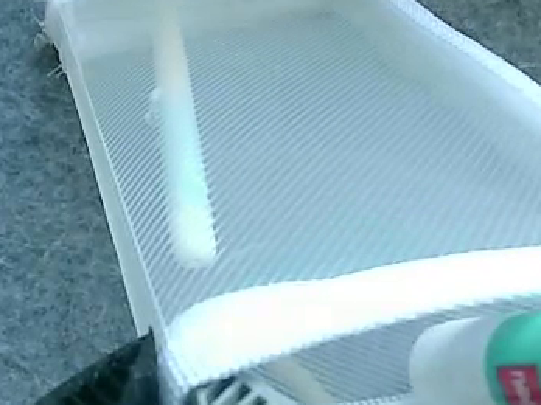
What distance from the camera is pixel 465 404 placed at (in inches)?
5.25

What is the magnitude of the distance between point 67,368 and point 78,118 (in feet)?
0.328

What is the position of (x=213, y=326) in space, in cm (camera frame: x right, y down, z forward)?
(-1.0, 2.3, 12.7)

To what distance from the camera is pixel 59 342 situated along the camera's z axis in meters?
0.264

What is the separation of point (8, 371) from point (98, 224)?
67 millimetres

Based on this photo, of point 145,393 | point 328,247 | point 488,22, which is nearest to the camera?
point 145,393

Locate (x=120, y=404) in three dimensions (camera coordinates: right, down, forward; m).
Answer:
(-0.024, 0.033, 0.110)

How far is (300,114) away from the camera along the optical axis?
0.253 metres

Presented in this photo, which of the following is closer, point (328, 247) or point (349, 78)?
point (328, 247)

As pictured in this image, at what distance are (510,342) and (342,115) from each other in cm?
14.0

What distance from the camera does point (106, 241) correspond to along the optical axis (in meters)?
0.274

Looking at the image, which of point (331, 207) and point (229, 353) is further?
point (331, 207)

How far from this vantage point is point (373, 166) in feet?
0.767

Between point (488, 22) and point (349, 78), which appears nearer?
point (349, 78)

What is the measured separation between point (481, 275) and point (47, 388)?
0.185 meters

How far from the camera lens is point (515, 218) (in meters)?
0.209

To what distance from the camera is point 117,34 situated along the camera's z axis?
0.915 ft

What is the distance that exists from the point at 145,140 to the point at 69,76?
55 millimetres

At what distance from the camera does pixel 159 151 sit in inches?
9.31

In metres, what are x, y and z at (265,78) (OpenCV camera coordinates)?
(-0.002, -0.046, 0.266)

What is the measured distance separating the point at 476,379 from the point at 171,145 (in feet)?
0.455

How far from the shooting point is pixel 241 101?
0.842 feet

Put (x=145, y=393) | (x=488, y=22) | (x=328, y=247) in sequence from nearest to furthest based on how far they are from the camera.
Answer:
(x=145, y=393) → (x=328, y=247) → (x=488, y=22)
